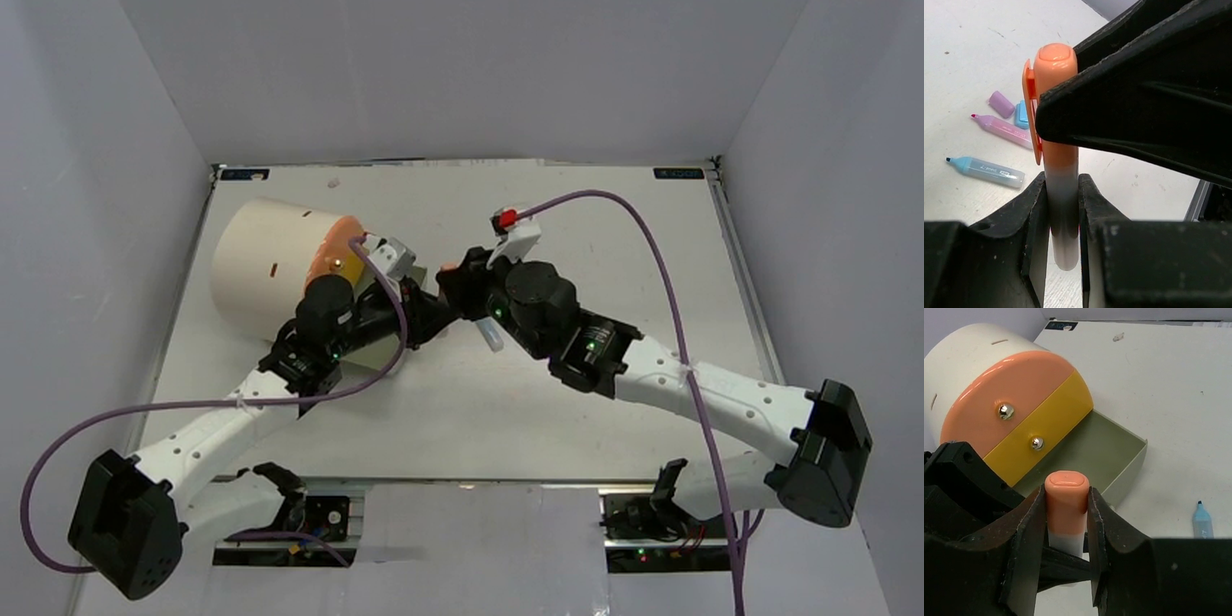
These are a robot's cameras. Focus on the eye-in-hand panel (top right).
axial distance tip to the pink pen at <1003, 128> ... 0.186 m
the purple cap-like block at <1001, 104> lateral side vs the fingertips ... left
the blue pen at <987, 172> forward separation from the fingertips along the gripper's pointing direction ... 0.115 m
L/R of the pink pen at <1003, 128> w.r.t. gripper ... left
fingertips to the orange-capped pen at <1057, 74> ... 0.077 m
